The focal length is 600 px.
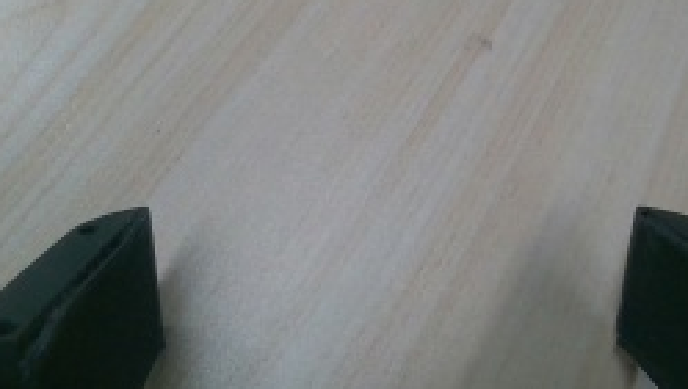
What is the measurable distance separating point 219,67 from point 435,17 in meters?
0.050

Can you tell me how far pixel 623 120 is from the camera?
0.127 metres

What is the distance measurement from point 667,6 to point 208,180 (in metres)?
0.114

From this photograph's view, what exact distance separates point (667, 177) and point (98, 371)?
0.109 meters

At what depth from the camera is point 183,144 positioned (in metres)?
0.118

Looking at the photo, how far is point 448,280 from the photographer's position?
0.107 metres

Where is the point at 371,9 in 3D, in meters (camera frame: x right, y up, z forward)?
(0.006, 0.042, 0.138)

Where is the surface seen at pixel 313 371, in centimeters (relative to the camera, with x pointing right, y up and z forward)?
(-0.5, -2.9, 9.9)

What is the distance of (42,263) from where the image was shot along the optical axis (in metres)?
0.072

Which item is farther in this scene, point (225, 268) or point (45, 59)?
point (45, 59)

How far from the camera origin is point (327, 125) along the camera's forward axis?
0.400 feet

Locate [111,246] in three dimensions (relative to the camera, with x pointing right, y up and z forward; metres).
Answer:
(-0.030, -0.007, 0.076)

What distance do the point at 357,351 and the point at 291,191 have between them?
0.033 metres

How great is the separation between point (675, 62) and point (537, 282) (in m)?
0.066

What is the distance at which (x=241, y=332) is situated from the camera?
10.1 cm

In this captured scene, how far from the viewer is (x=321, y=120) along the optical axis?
12.3cm

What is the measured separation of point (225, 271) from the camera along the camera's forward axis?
10.6cm

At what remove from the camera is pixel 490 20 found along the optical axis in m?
0.138

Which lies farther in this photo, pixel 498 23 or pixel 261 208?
pixel 498 23

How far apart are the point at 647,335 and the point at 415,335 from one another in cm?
3.6

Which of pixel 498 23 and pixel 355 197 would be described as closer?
pixel 355 197
